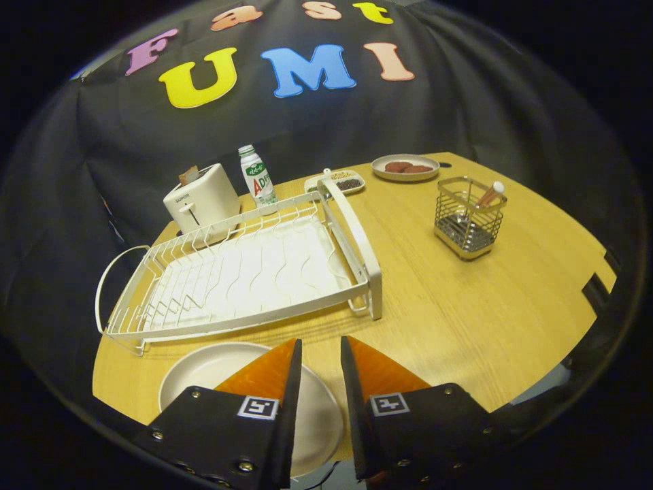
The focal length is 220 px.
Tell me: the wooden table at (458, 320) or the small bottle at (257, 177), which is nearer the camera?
the wooden table
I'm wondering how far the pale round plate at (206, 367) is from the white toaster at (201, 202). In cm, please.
About 35.1 centimeters apart.
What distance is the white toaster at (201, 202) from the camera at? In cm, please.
About 39.6 centimeters.
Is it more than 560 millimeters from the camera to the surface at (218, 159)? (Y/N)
Y
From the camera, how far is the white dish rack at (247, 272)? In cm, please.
Depth: 34.5 centimeters.
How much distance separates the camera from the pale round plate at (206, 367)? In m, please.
Somewhere near 0.198 meters.
